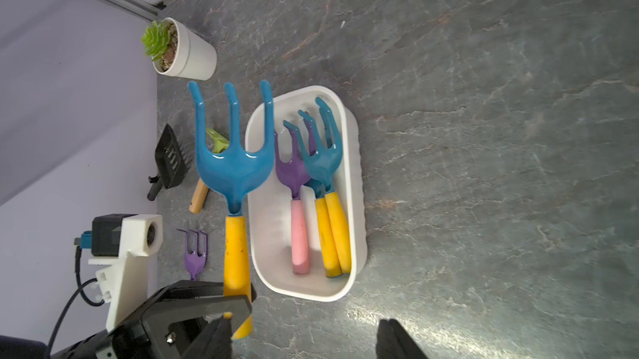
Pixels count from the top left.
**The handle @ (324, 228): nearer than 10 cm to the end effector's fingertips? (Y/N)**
N.

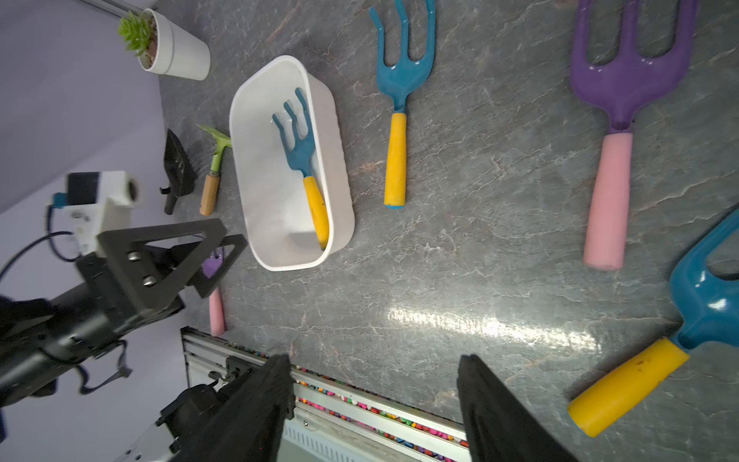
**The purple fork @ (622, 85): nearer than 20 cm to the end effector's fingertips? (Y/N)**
N.

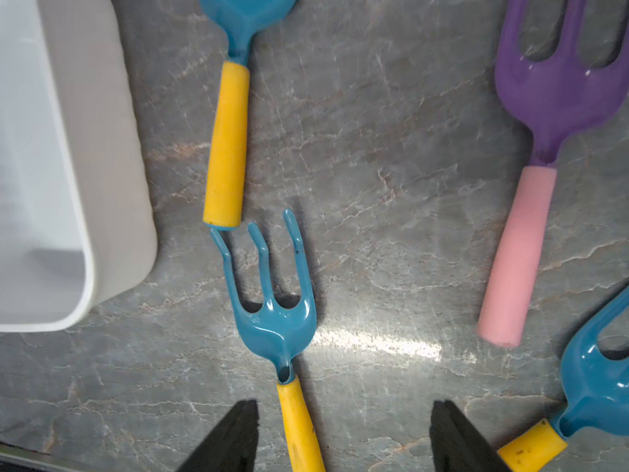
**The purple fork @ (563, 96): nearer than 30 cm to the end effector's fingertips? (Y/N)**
Y.

